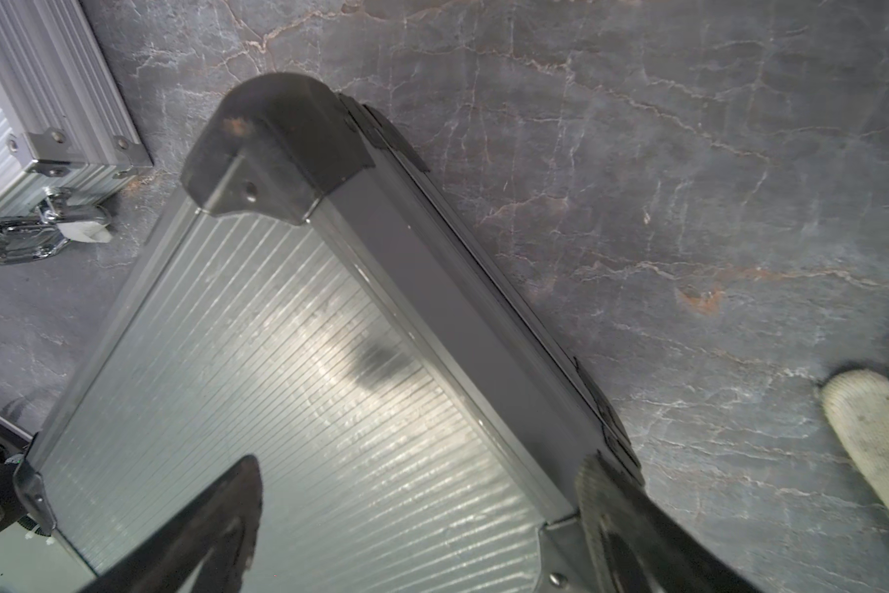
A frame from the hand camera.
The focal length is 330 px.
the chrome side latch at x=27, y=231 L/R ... left
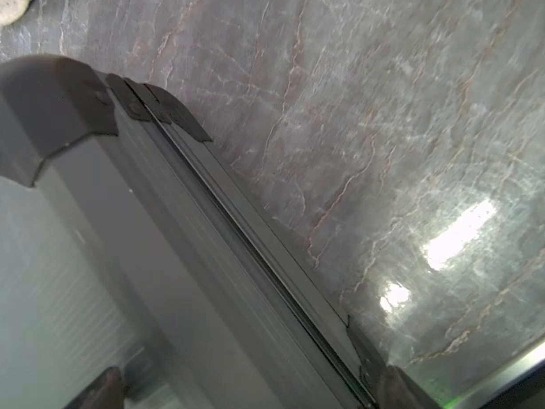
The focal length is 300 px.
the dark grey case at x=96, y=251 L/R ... left
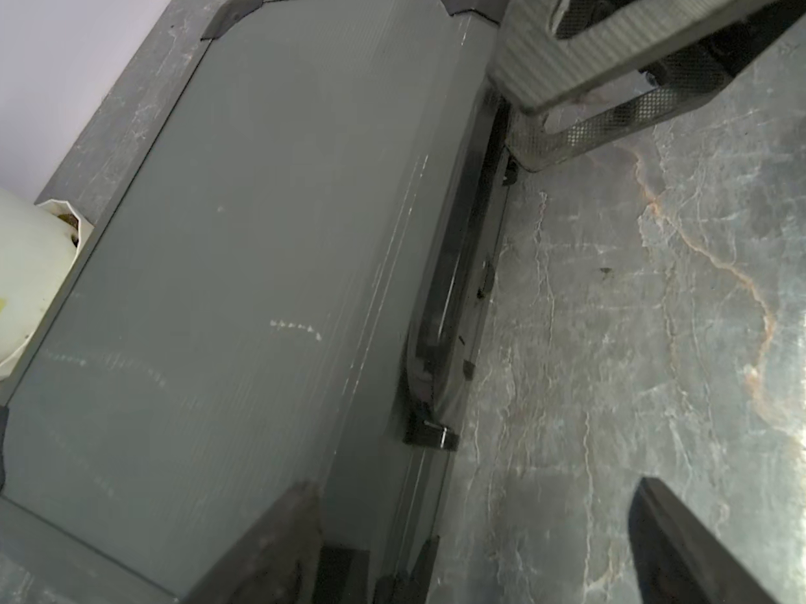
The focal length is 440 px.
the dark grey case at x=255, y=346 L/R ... left
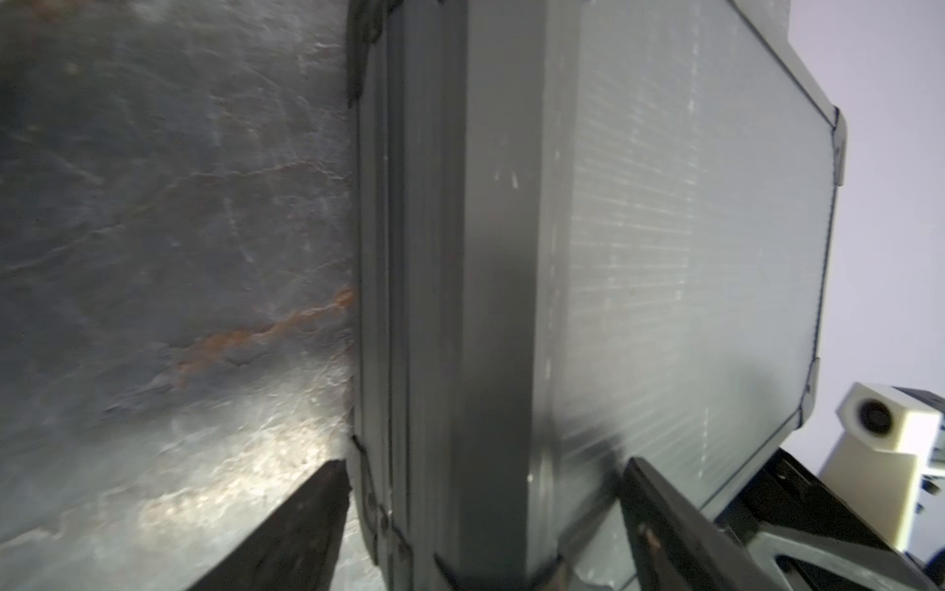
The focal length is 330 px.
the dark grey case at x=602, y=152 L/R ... right
